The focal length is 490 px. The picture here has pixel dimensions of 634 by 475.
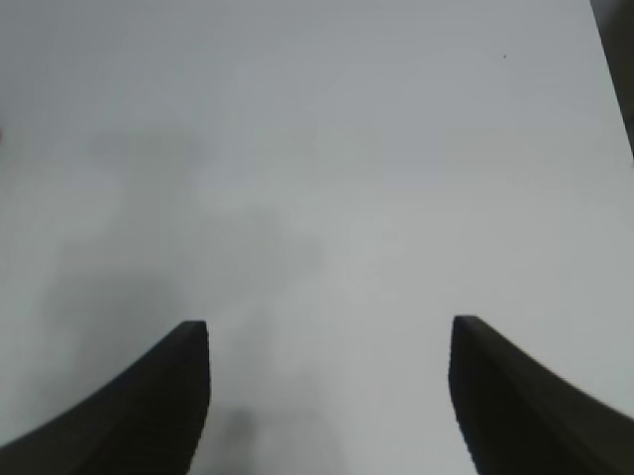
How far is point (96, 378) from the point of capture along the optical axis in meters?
0.315

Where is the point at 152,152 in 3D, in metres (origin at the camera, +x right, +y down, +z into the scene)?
(-0.132, -0.054, 0.398)

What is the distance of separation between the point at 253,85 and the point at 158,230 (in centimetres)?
15.6

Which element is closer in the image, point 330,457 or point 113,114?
point 330,457

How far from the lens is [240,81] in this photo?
0.437 m

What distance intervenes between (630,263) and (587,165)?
3.42 inches

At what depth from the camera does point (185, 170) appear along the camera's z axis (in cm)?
39.1

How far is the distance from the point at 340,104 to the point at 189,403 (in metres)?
0.356

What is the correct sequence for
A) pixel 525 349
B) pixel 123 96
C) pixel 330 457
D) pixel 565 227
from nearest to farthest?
pixel 330 457, pixel 525 349, pixel 565 227, pixel 123 96

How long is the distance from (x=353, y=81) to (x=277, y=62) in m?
0.070

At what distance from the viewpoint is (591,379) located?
326mm

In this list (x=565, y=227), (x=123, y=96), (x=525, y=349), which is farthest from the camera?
(x=123, y=96)

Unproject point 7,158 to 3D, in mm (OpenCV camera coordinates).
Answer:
(-241, -48, 390)

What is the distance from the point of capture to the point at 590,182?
399mm

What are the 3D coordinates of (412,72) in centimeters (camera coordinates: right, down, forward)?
(8.6, -13.4, 44.9)

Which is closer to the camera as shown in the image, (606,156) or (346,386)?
(346,386)

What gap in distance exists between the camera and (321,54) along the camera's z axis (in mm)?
456

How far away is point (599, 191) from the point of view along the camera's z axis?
15.56 inches

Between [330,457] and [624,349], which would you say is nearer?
[330,457]

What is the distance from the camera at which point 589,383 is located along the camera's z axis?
0.325 m

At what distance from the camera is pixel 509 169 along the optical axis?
1.320 ft

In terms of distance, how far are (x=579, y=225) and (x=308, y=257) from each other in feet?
0.681

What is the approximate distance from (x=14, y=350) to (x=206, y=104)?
232mm
